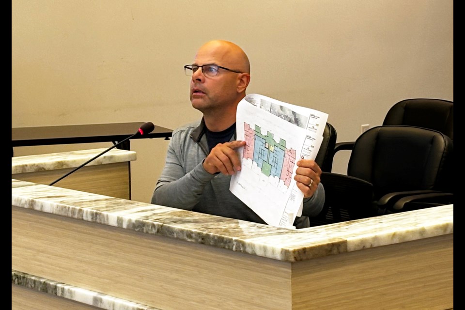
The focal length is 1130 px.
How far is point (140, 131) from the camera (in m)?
3.446
